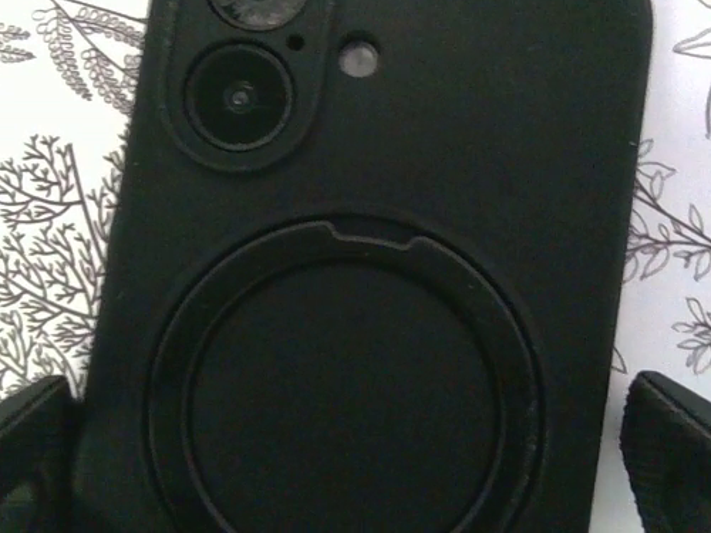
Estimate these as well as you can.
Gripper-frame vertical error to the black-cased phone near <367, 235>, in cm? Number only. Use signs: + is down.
-3
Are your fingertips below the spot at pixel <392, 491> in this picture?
no
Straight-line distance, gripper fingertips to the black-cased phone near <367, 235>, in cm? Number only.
3
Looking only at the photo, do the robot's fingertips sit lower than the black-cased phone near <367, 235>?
yes
